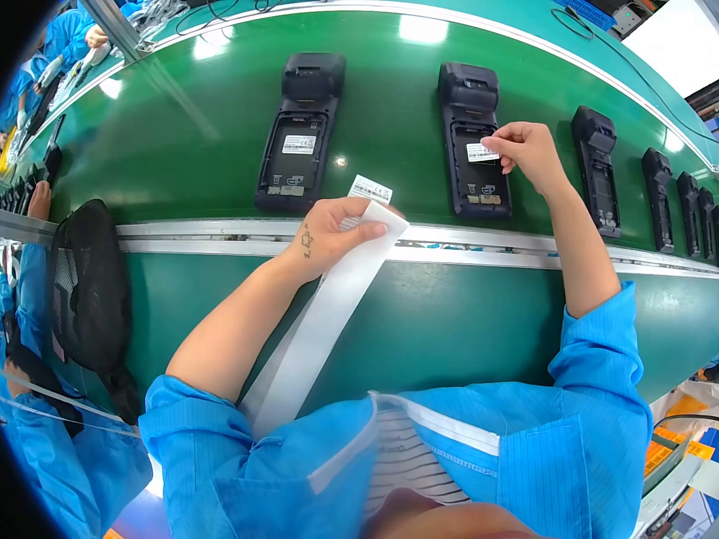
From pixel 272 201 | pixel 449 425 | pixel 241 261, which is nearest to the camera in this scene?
pixel 449 425

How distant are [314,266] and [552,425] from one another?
24.4 centimetres

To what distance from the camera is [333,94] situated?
0.992 ft

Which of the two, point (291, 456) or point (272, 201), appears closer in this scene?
point (291, 456)

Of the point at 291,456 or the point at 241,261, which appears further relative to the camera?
the point at 241,261

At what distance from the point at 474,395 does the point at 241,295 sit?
255mm

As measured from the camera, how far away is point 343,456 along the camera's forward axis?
0.541ft

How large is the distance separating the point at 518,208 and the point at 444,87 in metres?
0.208

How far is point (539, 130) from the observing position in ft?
0.768

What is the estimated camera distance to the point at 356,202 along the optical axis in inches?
9.97

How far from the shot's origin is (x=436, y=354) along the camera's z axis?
0.306 metres

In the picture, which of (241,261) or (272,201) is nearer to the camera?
(272,201)

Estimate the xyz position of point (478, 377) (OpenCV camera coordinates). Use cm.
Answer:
(14.3, 13.5, 30.0)

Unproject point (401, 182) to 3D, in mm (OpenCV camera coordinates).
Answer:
(50, -107, 323)

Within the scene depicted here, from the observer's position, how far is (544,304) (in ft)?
0.979

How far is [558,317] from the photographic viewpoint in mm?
296

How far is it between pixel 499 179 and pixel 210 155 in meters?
1.028

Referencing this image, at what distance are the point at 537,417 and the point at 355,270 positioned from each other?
22.0 cm

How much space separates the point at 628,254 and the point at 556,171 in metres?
0.279

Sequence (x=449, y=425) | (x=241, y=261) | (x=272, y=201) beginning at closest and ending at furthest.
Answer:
1. (x=449, y=425)
2. (x=272, y=201)
3. (x=241, y=261)

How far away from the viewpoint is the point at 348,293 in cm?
27.8

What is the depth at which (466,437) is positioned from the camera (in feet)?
0.562

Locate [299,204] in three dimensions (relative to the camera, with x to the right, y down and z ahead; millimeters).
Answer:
(-68, -73, 303)
